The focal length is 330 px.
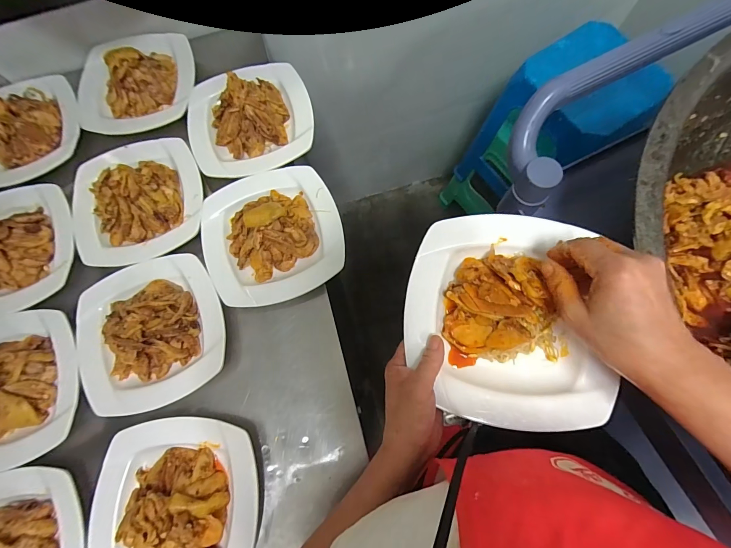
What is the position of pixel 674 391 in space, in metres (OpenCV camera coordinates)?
(0.206, 0.078, 0.224)

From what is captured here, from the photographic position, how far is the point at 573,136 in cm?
69.2

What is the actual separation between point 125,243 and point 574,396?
1.988ft

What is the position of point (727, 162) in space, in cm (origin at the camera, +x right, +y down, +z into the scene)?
(51.3, -15.8, 47.6)

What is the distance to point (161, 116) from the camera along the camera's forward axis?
0.547 metres

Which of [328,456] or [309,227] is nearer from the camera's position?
[328,456]

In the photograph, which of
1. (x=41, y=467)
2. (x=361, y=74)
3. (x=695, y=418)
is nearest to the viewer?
(x=695, y=418)

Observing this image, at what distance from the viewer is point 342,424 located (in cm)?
44.2

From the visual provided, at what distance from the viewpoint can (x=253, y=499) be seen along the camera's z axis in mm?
404

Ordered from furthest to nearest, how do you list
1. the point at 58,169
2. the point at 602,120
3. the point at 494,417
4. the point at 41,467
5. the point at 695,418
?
the point at 602,120, the point at 58,169, the point at 41,467, the point at 494,417, the point at 695,418

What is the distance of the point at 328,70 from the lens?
0.855 m

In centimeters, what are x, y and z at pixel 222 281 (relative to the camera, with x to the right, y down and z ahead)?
(-20.4, 1.1, 47.5)

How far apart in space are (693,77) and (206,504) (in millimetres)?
691

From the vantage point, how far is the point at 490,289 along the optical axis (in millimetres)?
326

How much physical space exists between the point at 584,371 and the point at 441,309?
149 mm

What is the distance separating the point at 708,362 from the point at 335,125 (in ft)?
3.031

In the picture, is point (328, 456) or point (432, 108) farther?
point (432, 108)

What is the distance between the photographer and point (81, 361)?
441 millimetres

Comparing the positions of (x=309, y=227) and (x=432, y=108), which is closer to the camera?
(x=309, y=227)

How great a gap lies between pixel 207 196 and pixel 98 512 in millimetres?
427

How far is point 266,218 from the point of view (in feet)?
1.479

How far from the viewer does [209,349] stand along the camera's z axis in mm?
453

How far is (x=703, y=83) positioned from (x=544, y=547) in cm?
43.7
